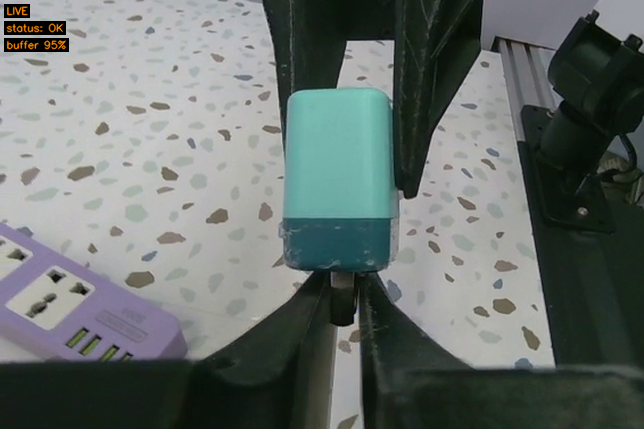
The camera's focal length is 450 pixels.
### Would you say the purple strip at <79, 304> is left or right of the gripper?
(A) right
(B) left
B

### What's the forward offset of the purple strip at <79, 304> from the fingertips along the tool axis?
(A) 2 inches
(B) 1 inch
A

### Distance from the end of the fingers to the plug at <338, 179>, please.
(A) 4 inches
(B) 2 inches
B

